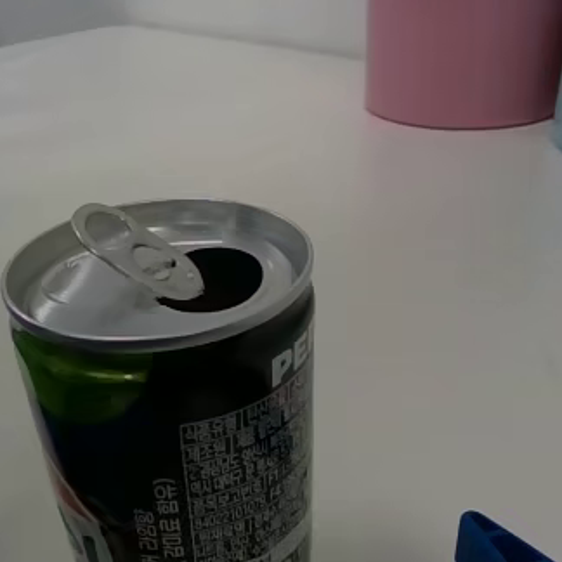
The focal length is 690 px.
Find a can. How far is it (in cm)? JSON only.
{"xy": [160, 453], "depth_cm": 10.4}
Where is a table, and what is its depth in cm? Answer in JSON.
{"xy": [0, 151], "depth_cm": 53.5}
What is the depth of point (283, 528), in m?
0.125
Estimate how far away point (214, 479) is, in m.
0.109
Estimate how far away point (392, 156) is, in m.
0.454
